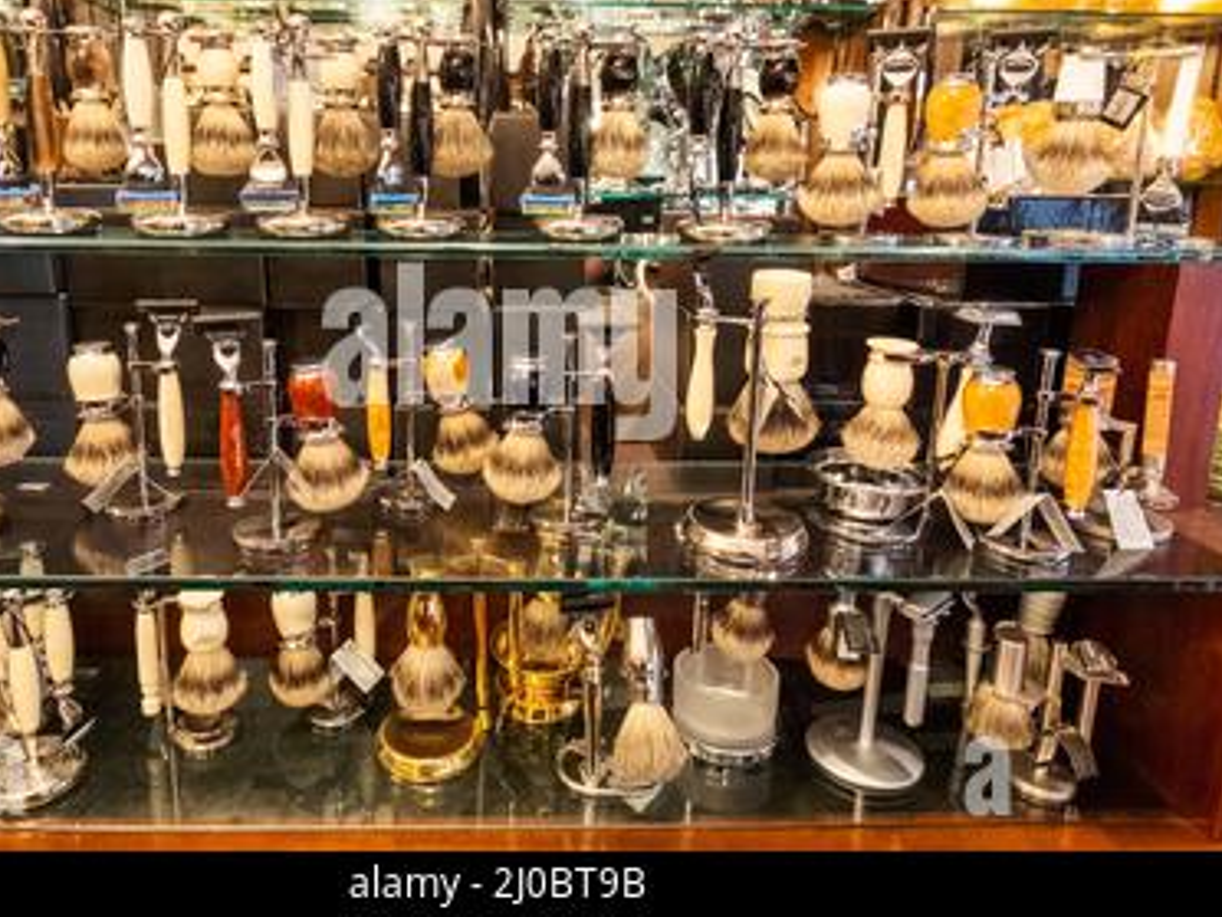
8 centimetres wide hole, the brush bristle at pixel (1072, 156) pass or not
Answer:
yes
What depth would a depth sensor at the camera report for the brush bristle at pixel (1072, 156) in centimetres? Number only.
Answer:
75.7
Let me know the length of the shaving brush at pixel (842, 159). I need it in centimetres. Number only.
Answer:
10.7
